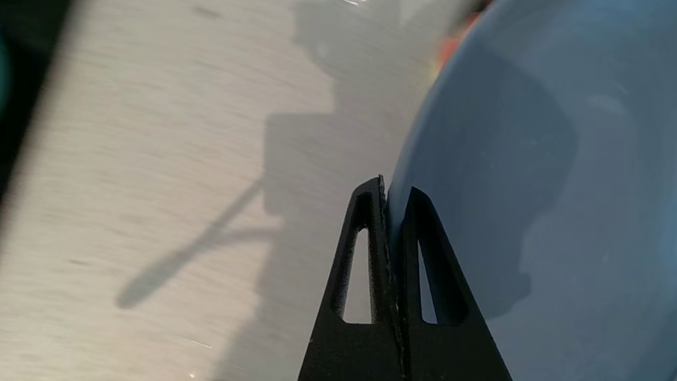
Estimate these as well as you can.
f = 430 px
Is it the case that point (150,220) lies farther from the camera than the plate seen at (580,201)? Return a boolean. true
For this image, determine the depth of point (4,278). ~23.0 cm
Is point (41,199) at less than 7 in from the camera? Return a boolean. false
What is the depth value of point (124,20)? ~25.6 cm
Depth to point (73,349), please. ~23.2 cm
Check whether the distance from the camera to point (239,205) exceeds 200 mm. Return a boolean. true
